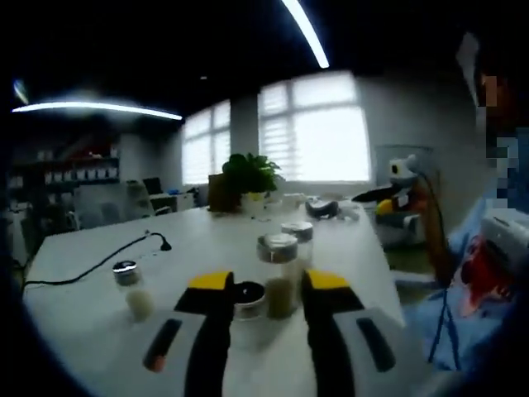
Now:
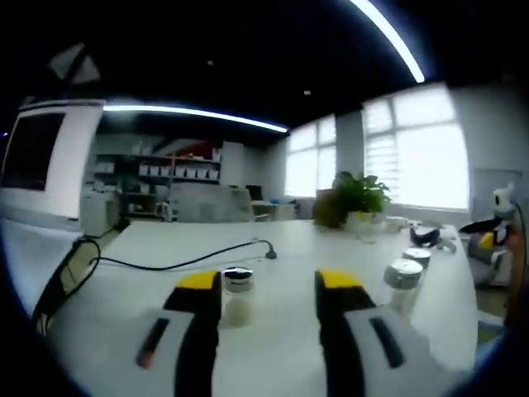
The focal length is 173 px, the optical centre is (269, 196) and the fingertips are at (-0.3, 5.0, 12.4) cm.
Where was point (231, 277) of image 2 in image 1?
[118, 272]
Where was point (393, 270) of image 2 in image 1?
[263, 245]
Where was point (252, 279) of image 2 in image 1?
[138, 270]
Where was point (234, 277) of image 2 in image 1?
[120, 271]
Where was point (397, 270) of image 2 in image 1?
[268, 245]
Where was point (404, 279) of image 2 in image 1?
[278, 252]
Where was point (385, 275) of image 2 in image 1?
[258, 252]
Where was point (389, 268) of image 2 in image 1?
[260, 244]
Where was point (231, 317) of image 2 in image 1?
[135, 312]
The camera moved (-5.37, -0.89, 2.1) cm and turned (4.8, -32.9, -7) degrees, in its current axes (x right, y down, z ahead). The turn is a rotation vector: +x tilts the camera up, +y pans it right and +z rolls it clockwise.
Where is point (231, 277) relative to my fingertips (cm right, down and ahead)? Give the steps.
Match in image 1: (118, 272)
Lens distortion: too large to triangulate
Depth ≈ 21.1 cm
Right of the camera ≈ -5.2 cm
Down from the camera ≈ 10.9 cm
Offset = (right, down, depth) − fingertips = (-5.2, 10.9, 21.1) − (-0.3, 5.0, 12.4) = (-4.9, 5.9, 8.7) cm
Between the fingers? no
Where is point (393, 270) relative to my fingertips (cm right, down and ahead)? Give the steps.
Match in image 1: (263, 245)
Lens distortion: too large to triangulate
Depth ≈ 15.8 cm
Right of the camera ≈ 15.2 cm
Down from the camera ≈ 9.1 cm
Offset = (right, down, depth) − fingertips = (15.2, 9.1, 15.8) − (-0.3, 5.0, 12.4) = (15.5, 4.1, 3.4) cm
Between the fingers? no
